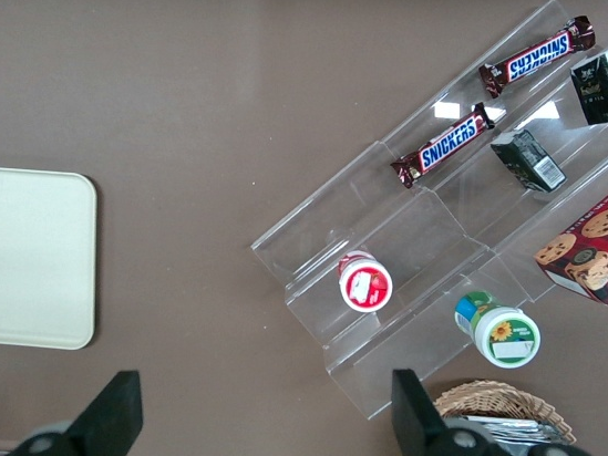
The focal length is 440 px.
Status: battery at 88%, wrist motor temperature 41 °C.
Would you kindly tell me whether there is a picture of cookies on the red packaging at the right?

Yes, there is.

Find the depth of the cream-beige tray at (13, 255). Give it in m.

I'd estimate 0.633 m.

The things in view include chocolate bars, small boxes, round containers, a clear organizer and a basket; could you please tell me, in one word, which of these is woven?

Basket

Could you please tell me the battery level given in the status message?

88%

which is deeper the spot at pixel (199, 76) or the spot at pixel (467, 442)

The spot at pixel (199, 76) is the farther one.

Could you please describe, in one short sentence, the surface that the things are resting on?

They are on a plain, brownish-grey flat surface.

